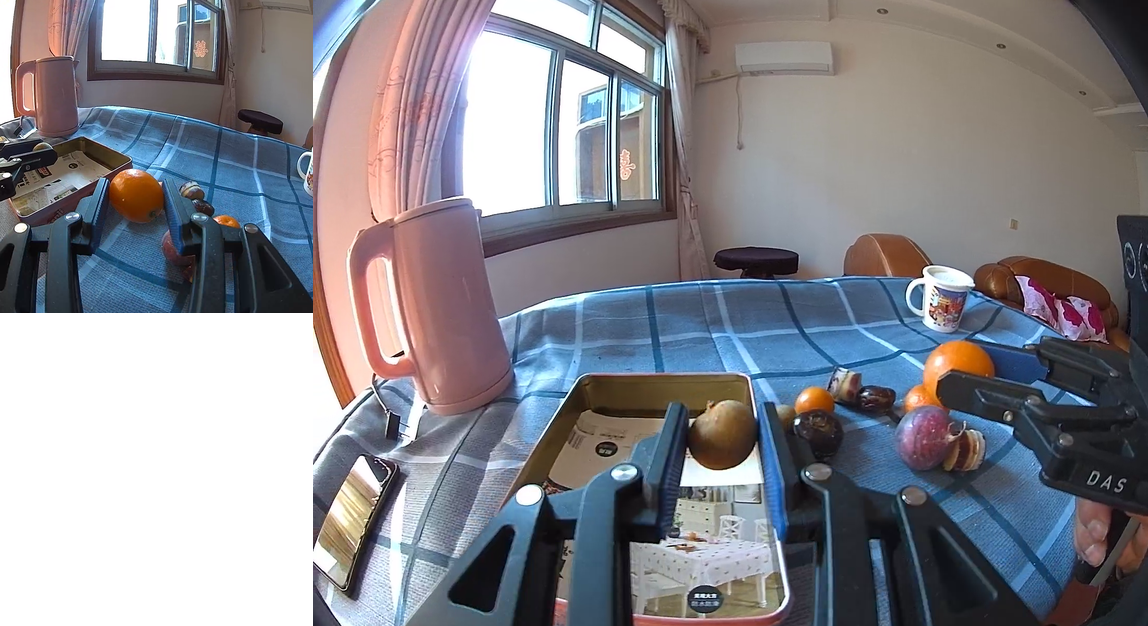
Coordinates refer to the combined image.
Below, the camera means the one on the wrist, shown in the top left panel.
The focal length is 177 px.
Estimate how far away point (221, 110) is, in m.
2.263
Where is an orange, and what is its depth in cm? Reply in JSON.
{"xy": [136, 195], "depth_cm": 10.2}
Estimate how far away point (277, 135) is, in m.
1.777
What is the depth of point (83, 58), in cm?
112.1
